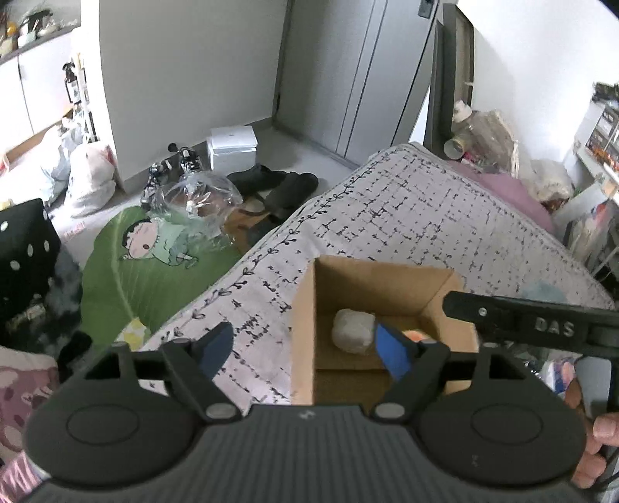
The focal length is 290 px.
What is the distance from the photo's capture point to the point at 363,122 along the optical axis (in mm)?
1214

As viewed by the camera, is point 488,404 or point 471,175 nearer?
point 488,404

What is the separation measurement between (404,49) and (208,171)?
946mm

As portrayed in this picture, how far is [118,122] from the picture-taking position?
0.825 m

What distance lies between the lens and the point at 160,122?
3.233ft

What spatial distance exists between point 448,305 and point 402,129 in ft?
3.848

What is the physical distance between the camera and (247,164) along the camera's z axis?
116.3 cm

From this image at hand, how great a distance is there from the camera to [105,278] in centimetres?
77.9

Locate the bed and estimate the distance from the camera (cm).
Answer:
(426, 217), 46.7 cm

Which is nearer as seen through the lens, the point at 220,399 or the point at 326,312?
the point at 220,399

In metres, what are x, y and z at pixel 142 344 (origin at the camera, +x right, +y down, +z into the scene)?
(-0.450, 0.237, 0.679)

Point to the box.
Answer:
(306, 310)

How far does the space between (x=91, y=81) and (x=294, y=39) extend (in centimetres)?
96.7

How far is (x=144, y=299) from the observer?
76.7cm

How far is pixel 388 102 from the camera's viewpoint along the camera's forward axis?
1.083 metres

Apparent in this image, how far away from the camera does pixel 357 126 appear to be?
1.250m

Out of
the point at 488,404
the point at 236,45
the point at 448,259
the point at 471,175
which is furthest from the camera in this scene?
the point at 236,45

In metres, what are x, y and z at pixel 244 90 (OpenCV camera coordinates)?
(-0.303, -0.827, 1.227)

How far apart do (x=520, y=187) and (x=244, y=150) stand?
3.355 feet
